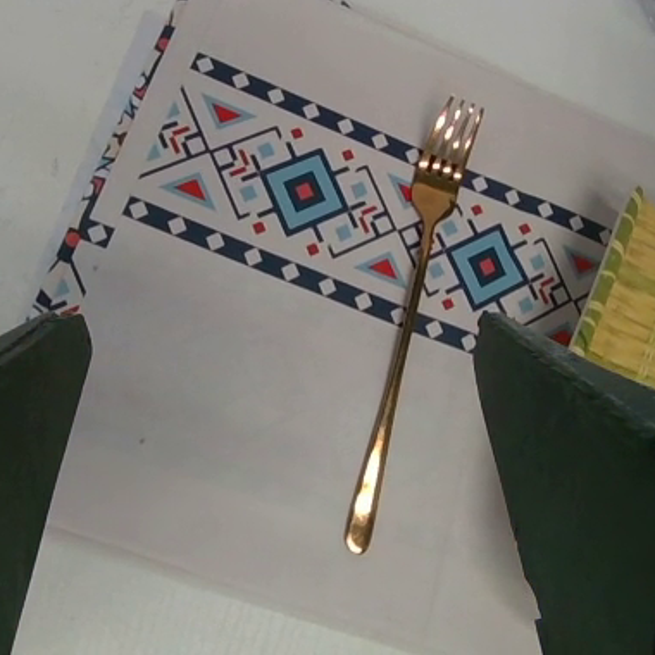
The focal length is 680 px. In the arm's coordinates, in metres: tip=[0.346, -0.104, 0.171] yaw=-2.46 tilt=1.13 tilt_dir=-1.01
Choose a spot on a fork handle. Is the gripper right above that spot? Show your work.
Fork handle: at (368, 490)
Where the gripper would land: (192, 371)
Gap right in the picture ≈ 0.078 m
Gap up in the picture ≈ -0.049 m
Picture right, in the arm's axes = (cos(yaw), sin(yaw)) = (cos(-2.46), sin(-2.46)) = (-0.777, -0.630)
Picture up, in the arm's axes = (-sin(yaw), cos(yaw)) = (0.630, -0.777)
Move = gap right × picture right + gap up × picture up = 0.078 × (-0.777, -0.630) + (-0.049) × (0.630, -0.777) = (-0.091, -0.011) m
Target = tip + move = (0.346, -0.104) + (-0.091, -0.011) = (0.255, -0.115) m
Length of the move = √((-0.091)² + (-0.011)²) = 0.092 m
Lined up (within 0.02 m)? 0.092 ≥ 0.02, so no
